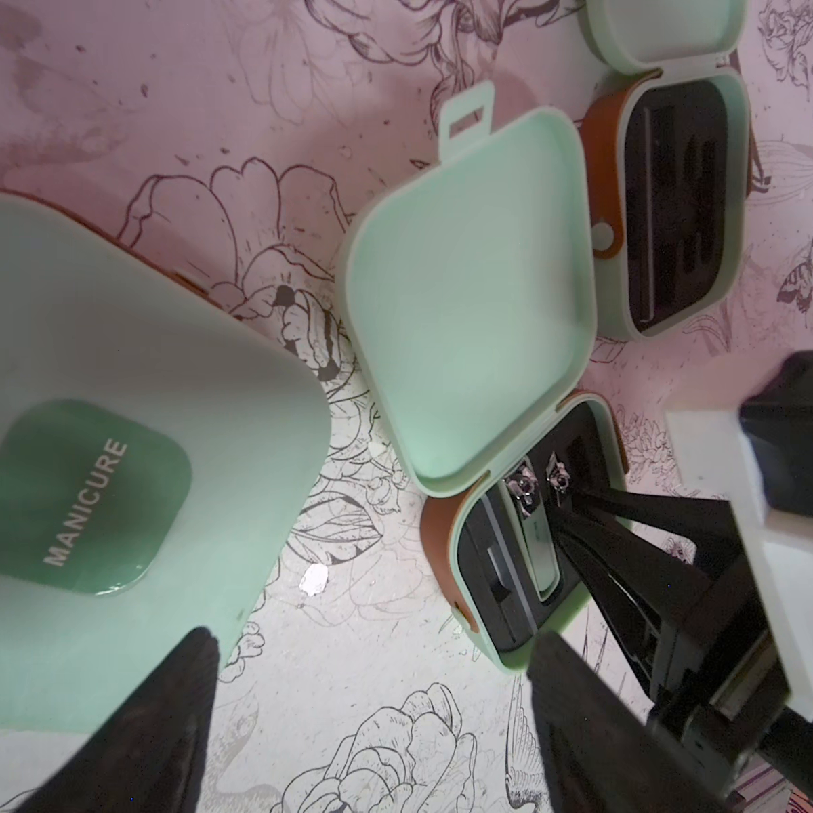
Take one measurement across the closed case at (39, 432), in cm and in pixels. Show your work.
Physical size ≈ 11.2 cm
Endpoints: (21, 730), (53, 210)
Size in the image = sqrt((53 - 21)^2 + (730 - 210)^2) = 521 px
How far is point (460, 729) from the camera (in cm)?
23.2
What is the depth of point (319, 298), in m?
0.153
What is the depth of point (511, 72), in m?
0.174
